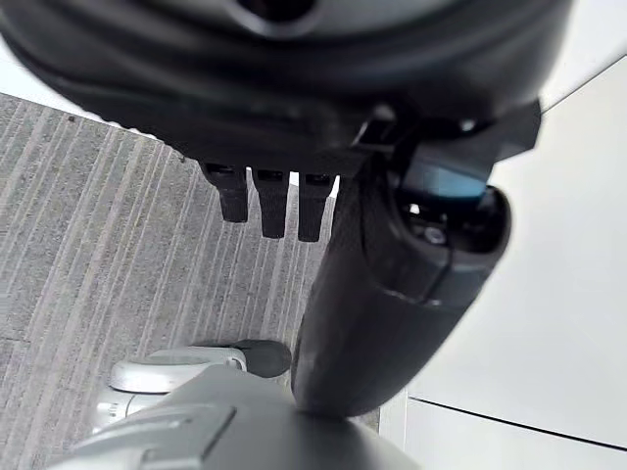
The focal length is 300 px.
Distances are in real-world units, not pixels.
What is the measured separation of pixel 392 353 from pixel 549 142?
470 millimetres

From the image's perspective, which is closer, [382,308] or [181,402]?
[382,308]

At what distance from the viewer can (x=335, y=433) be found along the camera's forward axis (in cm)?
9.3

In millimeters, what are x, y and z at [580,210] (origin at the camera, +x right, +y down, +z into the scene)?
(292, -39, 345)

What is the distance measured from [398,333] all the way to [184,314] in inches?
24.61

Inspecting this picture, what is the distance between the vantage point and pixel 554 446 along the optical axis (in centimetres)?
31.8

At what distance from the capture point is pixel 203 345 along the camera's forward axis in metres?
0.592

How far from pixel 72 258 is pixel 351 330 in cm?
69.6

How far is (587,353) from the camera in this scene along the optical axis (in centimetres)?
30.7

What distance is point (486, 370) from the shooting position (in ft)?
1.390

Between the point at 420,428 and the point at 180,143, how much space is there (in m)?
0.617

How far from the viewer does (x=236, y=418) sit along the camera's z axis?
0.342 ft

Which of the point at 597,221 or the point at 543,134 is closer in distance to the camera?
the point at 597,221

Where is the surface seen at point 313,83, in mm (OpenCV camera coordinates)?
(-2, -27, 50)

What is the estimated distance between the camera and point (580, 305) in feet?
1.063

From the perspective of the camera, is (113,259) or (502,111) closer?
(502,111)

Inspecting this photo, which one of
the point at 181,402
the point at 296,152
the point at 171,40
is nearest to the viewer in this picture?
the point at 171,40

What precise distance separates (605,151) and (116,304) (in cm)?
77.5

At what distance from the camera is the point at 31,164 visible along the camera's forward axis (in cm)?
58.9

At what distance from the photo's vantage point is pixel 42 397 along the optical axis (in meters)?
0.492

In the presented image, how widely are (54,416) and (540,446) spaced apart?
0.710m

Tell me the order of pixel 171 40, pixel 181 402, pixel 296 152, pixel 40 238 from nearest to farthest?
pixel 171 40
pixel 296 152
pixel 181 402
pixel 40 238

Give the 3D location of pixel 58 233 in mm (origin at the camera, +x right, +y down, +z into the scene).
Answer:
(-508, -20, 570)
